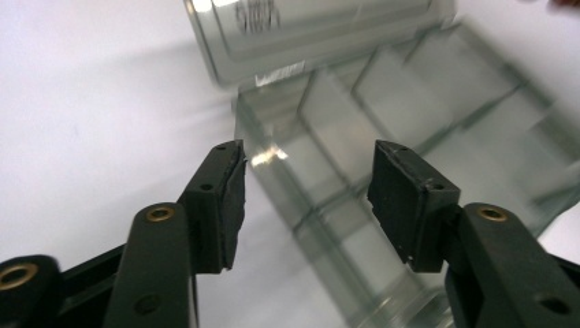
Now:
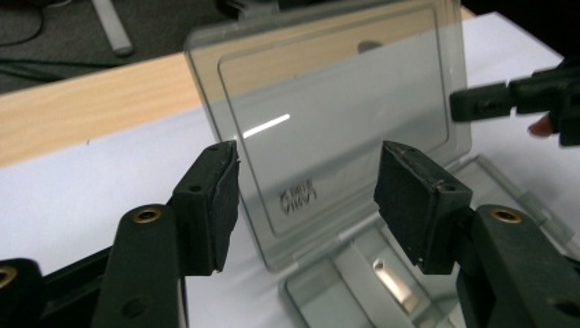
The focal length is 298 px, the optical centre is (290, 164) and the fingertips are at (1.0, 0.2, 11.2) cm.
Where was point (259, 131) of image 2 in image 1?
out of view
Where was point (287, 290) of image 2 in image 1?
[242, 100]
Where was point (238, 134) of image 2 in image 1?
out of view
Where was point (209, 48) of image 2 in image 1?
out of view
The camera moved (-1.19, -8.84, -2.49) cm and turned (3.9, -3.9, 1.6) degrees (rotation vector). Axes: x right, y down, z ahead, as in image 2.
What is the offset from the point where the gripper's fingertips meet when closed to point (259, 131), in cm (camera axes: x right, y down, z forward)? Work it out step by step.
In image 1: out of view, so can't triangulate
Depth by eye: about 16.3 cm
Right of the camera = (x - centre x) * depth / focal length = (259 - 290) * 16.3 / 298 = -1.7 cm
Down from the camera = (y - centre y) * depth / focal length = (131 - 164) * 16.3 / 298 = -1.8 cm
From the fingertips = (right, down, depth) - fingertips = (-1.7, -1.8, 16.3) - (1.0, 0.2, 11.2) = (-2.7, -2.0, 5.1) cm
Between the fingers? no
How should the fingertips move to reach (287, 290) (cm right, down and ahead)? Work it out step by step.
In image 1: (242, 100)
Lens distortion: small
Without the rotation = (242, 100) rotated by (-3.9, 3.9, -1.6) degrees = (262, 122)
Parallax in y = 122 - 290 = -168 px
Pixels from centre = 122 - 164 = -42 px
Depth = (focal length * move down - pixels from centre * move ahead) / parallax = (298 * (-8.84) - (-42) * (-2.49)) / (-168) = (-2634.32 - 104.58) / (-168) = -2738.9 / (-168) = 16.3 cm
Right of the camera = (x - centre x) * depth / focal length = (287 - 290) * 16.3 / 298 = -0.2 cm
Down from the camera = (y - centre y) * depth / focal length = (290 - 164) * 16.3 / 298 = 6.9 cm
From the fingertips = (right, down, depth) - fingertips = (-0.2, 6.9, 16.3) - (1.0, 0.2, 11.2) = (-1.2, 6.7, 5.1) cm
Between the fingers? no
